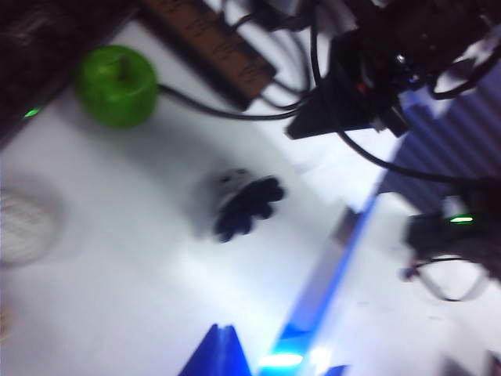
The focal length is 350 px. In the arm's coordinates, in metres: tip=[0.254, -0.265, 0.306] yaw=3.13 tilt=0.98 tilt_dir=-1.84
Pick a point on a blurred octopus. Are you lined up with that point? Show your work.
Blurred octopus: at (239, 204)
Going straight down, the gripper lands at: (135, 344)
Offset right in the image ≈ 0.080 m
Offset up in the image ≈ 0.137 m
Image right, in the arm's axes = (cos(yaw), sin(yaw)) = (cos(3.13), sin(3.13)) = (-1.000, 0.012)
Image up, in the arm's axes = (-sin(yaw), cos(yaw)) = (-0.012, -1.000)
Move = offset right × image right + offset up × image up = 0.080 × (-1.000, 0.012) + 0.137 × (-0.012, -1.000) = (-0.082, -0.136) m
New position = tip + move = (0.254, -0.265) + (-0.082, -0.136) = (0.172, -0.401) m
Distance to move = √((-0.082)² + (-0.136)²) = 0.159 m
Lined up (within 0.02 m)? 0.159 ≥ 0.02, so no
